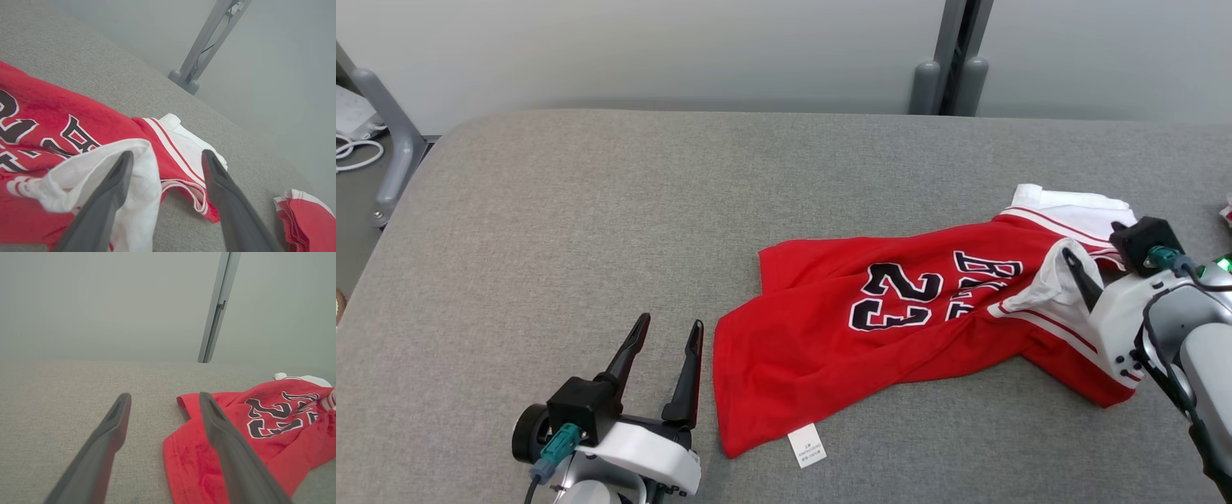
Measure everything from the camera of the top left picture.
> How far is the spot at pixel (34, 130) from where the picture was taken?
14.7 cm
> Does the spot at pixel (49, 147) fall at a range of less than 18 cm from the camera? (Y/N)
Y
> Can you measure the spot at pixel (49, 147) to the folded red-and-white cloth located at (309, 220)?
30.1 cm
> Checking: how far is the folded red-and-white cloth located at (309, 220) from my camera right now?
21.2 cm
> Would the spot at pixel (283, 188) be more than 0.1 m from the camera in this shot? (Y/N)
Y
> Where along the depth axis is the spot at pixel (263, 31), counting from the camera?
45.7 cm
